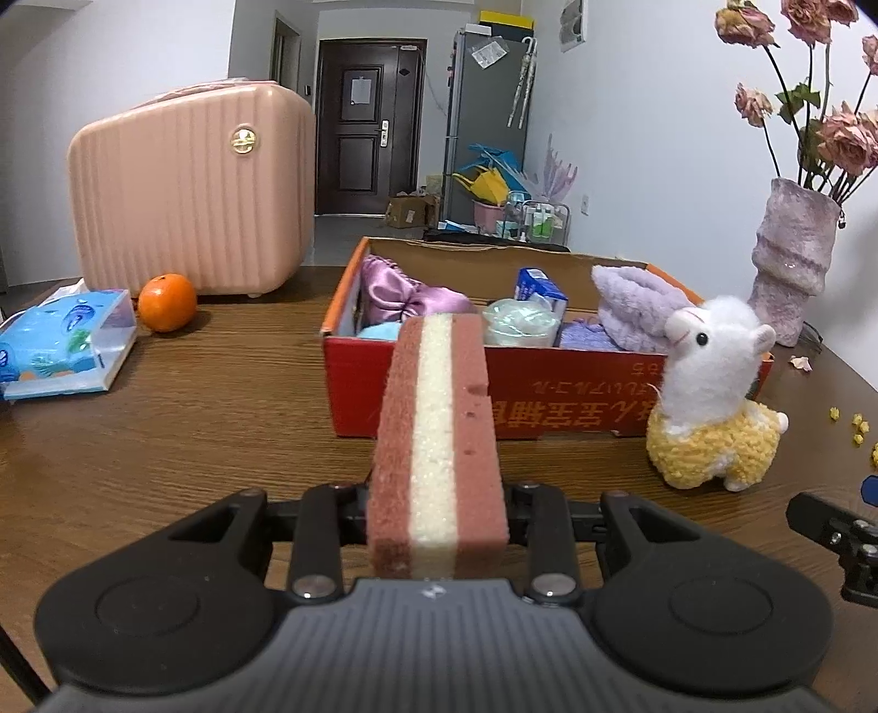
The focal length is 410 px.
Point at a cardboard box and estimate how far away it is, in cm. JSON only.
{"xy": [541, 389], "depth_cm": 23.7}
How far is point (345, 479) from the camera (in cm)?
22.3
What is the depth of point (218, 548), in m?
0.07
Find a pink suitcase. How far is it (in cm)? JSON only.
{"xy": [196, 181], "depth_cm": 34.0}
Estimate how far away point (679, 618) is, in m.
0.05
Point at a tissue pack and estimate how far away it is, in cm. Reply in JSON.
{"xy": [86, 335], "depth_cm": 23.7}
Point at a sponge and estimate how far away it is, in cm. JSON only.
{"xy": [437, 508], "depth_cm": 8.8}
